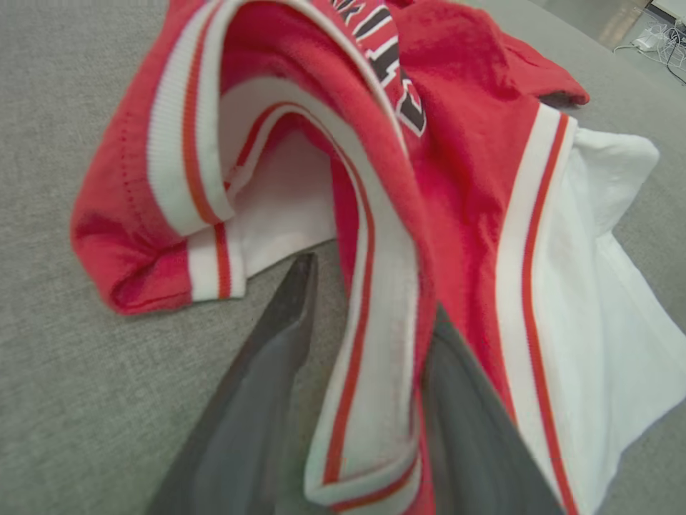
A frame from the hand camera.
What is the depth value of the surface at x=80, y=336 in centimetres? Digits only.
9.4
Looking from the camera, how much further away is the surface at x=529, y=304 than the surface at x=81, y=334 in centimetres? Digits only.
2.9
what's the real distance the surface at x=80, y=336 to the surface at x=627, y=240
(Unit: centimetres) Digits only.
25.1
